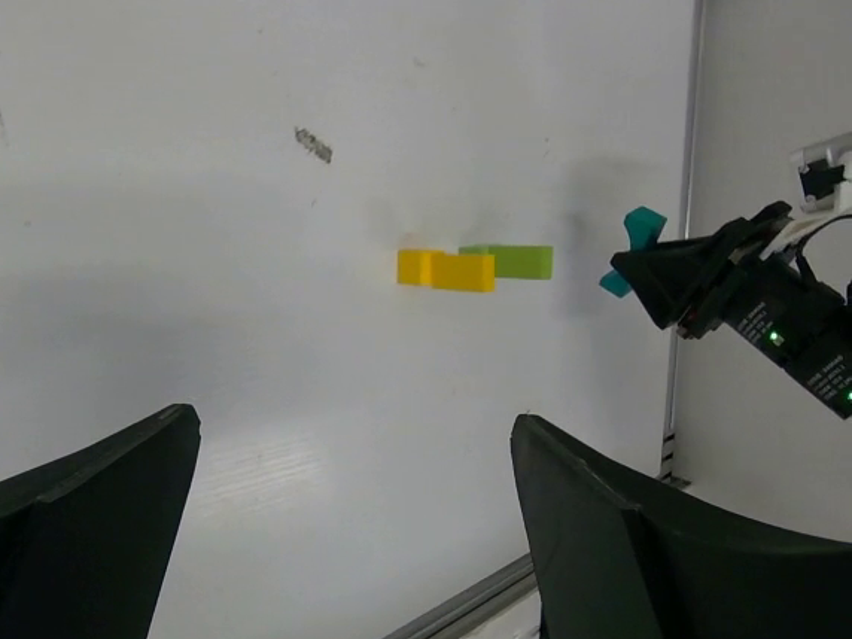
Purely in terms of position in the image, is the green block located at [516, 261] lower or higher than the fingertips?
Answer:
higher
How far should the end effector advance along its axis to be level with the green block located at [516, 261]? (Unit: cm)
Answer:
26.0 centimeters
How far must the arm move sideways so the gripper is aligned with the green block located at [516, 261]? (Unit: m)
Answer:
right 0.111 meters
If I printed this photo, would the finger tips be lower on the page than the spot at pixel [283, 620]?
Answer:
no
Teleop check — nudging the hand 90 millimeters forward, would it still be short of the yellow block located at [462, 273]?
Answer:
yes
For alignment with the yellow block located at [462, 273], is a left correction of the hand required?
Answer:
no
